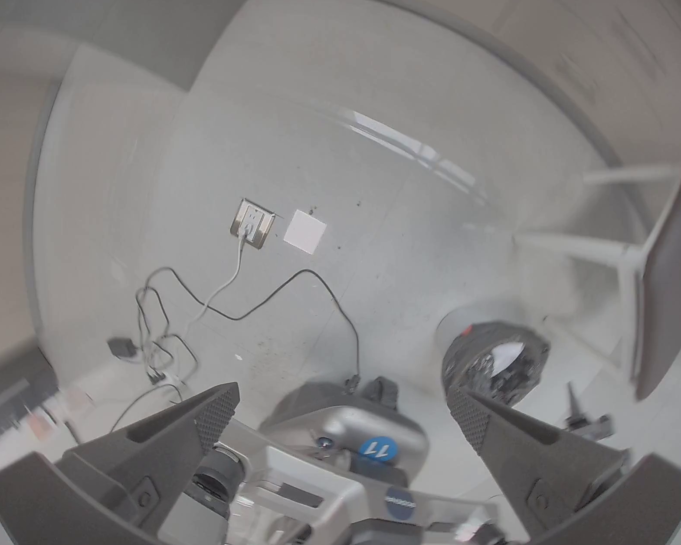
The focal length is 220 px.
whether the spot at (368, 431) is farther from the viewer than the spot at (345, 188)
nope
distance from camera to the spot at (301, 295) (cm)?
Depth: 67.7 centimeters.
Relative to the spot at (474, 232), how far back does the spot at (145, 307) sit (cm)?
Estimated 18.2 centimeters.
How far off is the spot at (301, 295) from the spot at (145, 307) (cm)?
Around 72.5 centimeters, point to point.
